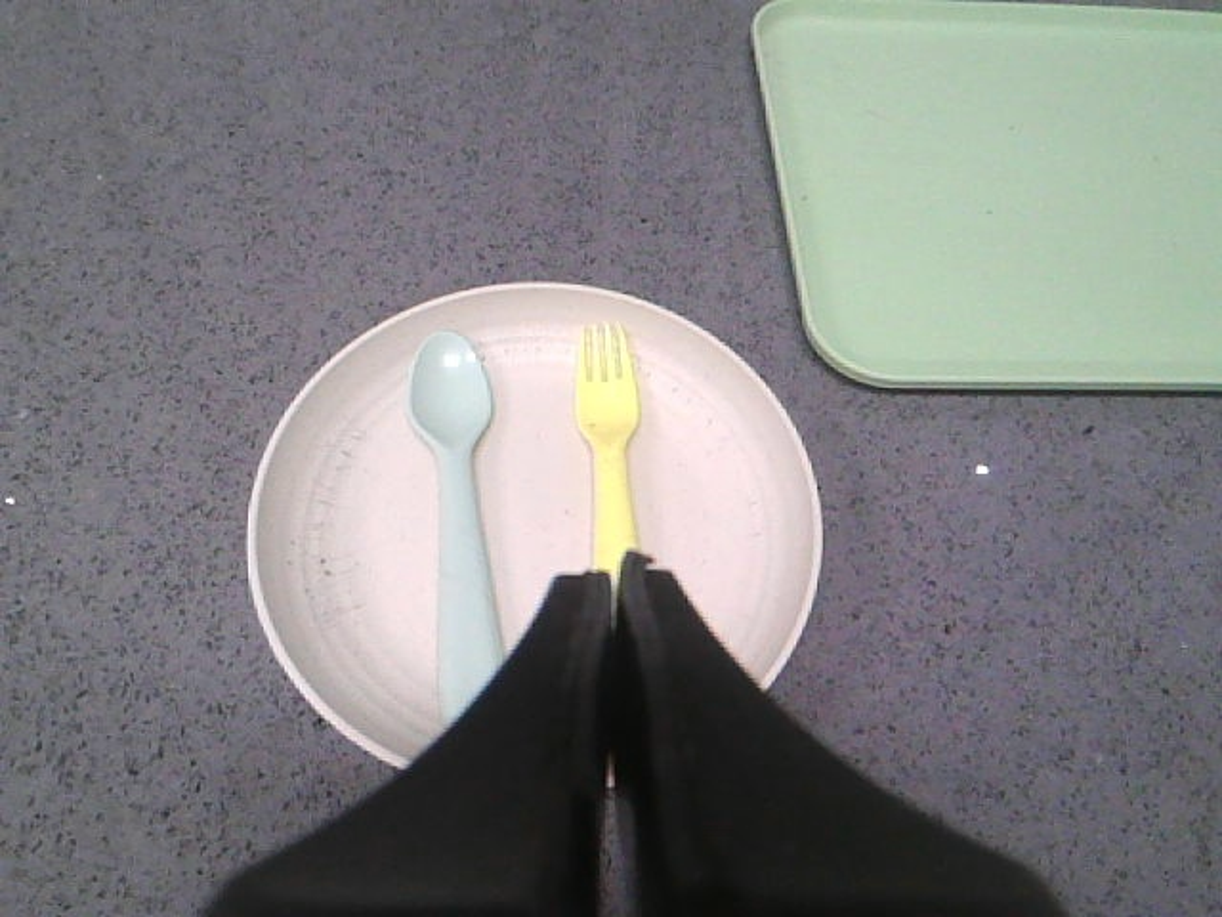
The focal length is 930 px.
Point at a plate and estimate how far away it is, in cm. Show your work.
Position in the image: (340, 545)
Edges: (251, 568), (802, 446)
Apparent span = sqrt((802 - 251)**2 + (568 - 446)**2) = 564 px
Actual span ~ 19.8 cm
Depth = focal length * actual span / apparent span = 930 * 19.8 / 564 = 32.6 cm
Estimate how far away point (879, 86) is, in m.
0.504
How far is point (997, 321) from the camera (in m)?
0.421
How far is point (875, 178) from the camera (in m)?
0.466
